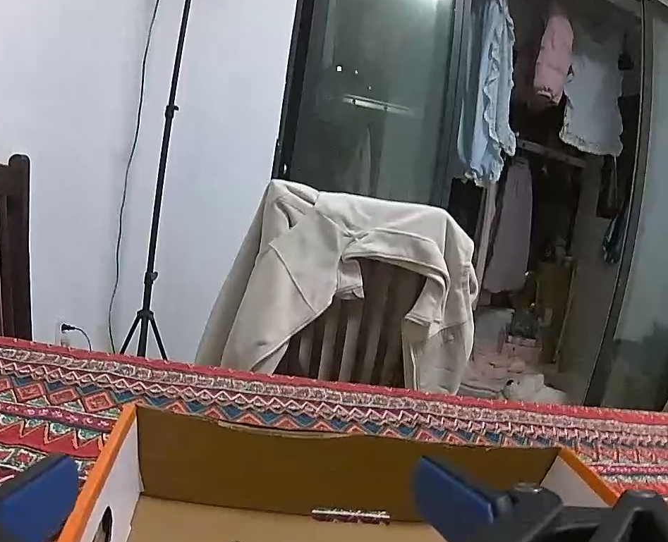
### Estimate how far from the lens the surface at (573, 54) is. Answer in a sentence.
The range from the camera to the surface at (573, 54) is 271.1cm.

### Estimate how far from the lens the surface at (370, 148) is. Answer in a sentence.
The range from the camera to the surface at (370, 148) is 208.4cm.

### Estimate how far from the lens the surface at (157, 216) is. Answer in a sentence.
The range from the camera to the surface at (157, 216) is 168.3cm.

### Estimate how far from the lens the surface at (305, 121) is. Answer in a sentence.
The range from the camera to the surface at (305, 121) is 194.8cm.

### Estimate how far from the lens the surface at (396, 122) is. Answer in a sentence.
The range from the camera to the surface at (396, 122) is 207.4cm.

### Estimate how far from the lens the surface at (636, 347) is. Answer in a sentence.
The range from the camera to the surface at (636, 347) is 247.1cm.

